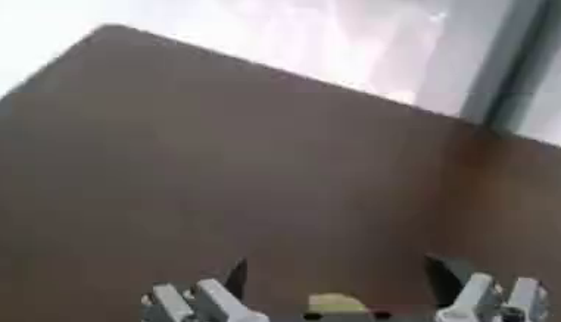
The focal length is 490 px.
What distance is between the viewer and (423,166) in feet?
1.49

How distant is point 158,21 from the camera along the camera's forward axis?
0.71 meters

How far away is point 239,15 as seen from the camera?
0.70 metres

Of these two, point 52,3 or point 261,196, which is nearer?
point 261,196

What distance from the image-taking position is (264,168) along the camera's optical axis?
401 mm

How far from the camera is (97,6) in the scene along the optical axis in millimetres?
709

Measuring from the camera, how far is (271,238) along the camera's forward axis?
1.098 ft

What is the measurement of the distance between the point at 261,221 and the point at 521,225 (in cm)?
23.0

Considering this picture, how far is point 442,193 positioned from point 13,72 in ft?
2.22

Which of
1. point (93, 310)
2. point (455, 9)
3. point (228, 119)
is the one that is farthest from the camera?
point (455, 9)

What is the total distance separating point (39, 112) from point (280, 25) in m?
0.39

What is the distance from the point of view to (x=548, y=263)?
1.215 feet

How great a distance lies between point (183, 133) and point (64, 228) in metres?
0.14

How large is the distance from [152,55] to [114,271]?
0.30 meters

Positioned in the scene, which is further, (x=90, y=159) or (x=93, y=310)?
(x=90, y=159)

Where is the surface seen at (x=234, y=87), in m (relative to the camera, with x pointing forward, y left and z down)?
(0.505, 0.046, -0.076)

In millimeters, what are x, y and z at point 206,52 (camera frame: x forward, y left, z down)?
(563, 83, -125)

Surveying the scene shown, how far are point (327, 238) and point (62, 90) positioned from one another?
0.27 m

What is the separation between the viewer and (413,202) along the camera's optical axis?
1.325ft

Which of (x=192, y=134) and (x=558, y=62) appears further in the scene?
(x=558, y=62)

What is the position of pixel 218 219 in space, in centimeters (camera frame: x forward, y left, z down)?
(34.0, 4.2, 4.0)

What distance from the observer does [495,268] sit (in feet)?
1.16

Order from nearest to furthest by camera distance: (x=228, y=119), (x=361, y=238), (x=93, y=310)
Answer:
(x=93, y=310), (x=361, y=238), (x=228, y=119)
